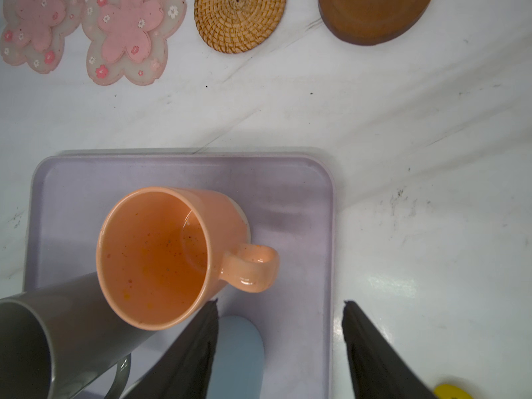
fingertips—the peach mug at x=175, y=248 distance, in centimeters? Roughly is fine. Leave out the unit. 17
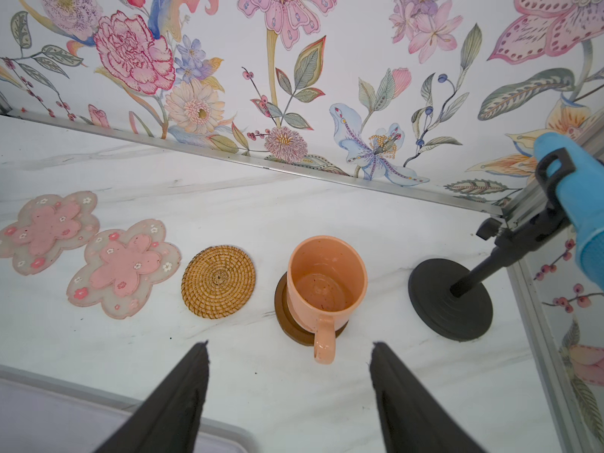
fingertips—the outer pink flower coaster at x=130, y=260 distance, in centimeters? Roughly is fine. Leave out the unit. 39
